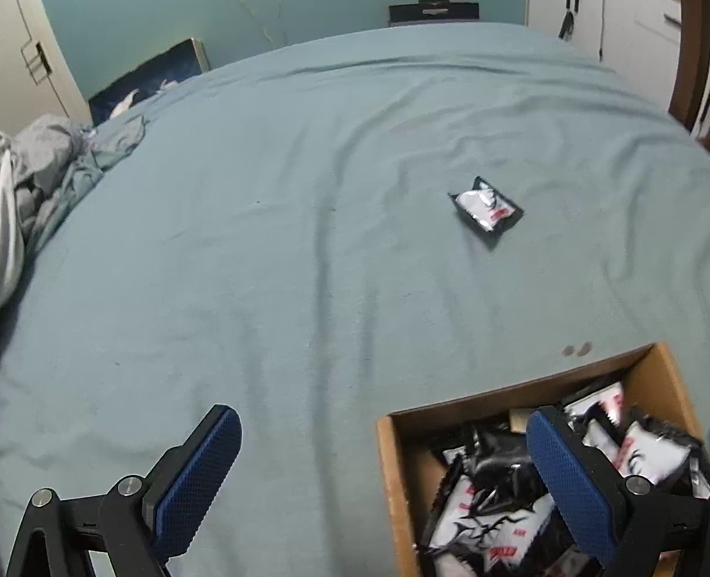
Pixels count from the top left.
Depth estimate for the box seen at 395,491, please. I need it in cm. 14.2
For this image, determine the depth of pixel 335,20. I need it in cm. 139.1
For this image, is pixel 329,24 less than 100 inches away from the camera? yes
